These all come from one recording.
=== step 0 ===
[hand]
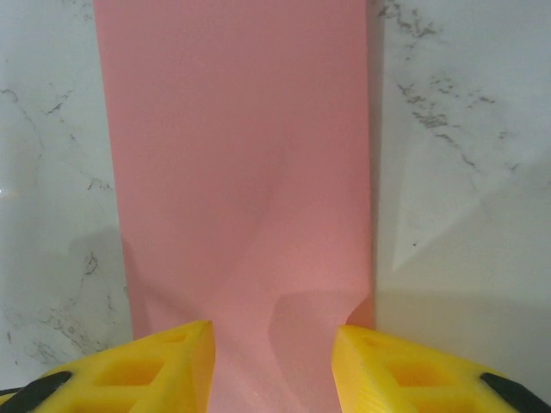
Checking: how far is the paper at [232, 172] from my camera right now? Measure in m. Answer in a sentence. Relative to the camera, the paper at [232, 172] sits at a depth of 0.102 m.
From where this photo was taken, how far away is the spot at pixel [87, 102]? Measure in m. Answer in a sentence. Seen from the camera, the spot at pixel [87, 102] lies at a depth of 0.136 m.
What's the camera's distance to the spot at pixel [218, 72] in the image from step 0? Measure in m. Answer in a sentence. The camera sees the spot at pixel [218, 72] in the image from step 0 at a depth of 0.100 m.
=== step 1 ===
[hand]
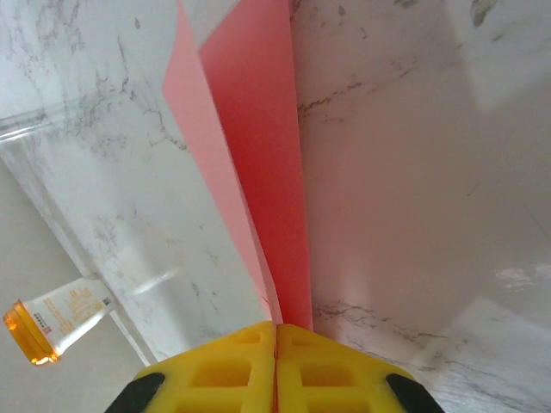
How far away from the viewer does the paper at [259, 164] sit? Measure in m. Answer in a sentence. From where the picture was taken, the paper at [259, 164] is about 0.119 m away.
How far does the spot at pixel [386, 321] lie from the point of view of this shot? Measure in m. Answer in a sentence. Measured from the camera, the spot at pixel [386, 321] is 0.120 m away.
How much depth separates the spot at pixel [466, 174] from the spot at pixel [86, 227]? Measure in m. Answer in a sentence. The depth offset of the spot at pixel [86, 227] relative to the spot at pixel [466, 174] is 0.310 m.
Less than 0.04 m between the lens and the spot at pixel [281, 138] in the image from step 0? No.
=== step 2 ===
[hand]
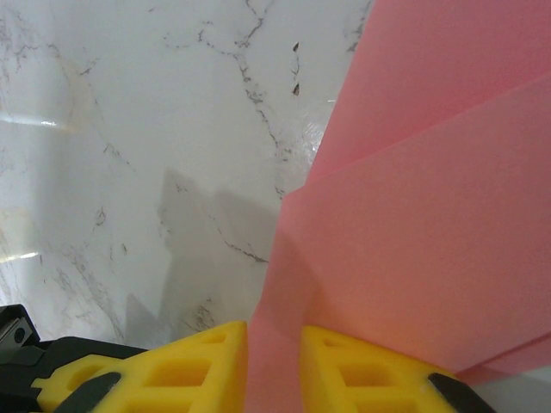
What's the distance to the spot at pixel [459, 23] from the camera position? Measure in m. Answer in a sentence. The distance between the camera and the spot at pixel [459, 23] comes out to 0.061 m.
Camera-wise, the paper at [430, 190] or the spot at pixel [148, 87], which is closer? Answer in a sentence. Of the spot at pixel [148, 87] and the paper at [430, 190], the one nearer the lens is the paper at [430, 190].
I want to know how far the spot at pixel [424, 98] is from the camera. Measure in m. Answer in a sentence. The camera sees the spot at pixel [424, 98] at a depth of 0.066 m.
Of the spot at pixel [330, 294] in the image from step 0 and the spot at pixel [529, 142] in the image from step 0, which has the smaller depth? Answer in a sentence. Between the spot at pixel [330, 294] in the image from step 0 and the spot at pixel [529, 142] in the image from step 0, the one closer to the camera is the spot at pixel [529, 142] in the image from step 0.
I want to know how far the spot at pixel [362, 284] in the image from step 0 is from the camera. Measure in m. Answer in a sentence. Looking through the camera, the spot at pixel [362, 284] in the image from step 0 is about 0.087 m away.
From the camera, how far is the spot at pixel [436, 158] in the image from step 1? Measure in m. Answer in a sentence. Relative to the camera, the spot at pixel [436, 158] in the image from step 1 sits at a depth of 0.081 m.
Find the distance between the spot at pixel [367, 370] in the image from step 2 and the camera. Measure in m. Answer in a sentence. Looking through the camera, the spot at pixel [367, 370] in the image from step 2 is about 0.071 m away.
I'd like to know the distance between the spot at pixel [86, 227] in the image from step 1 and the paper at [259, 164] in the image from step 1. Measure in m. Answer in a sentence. The vector from the spot at pixel [86, 227] in the image from step 1 to the paper at [259, 164] in the image from step 1 has a length of 0.344 m.
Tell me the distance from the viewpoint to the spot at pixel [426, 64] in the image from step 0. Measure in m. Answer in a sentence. The spot at pixel [426, 64] in the image from step 0 has a depth from the camera of 0.073 m.
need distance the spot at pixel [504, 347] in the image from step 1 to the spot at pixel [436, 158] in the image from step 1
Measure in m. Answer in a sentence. The direct distance between the spot at pixel [504, 347] in the image from step 1 and the spot at pixel [436, 158] in the image from step 1 works out to 0.057 m.
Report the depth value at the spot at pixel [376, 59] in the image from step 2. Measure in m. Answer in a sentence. The depth of the spot at pixel [376, 59] in the image from step 2 is 0.072 m.
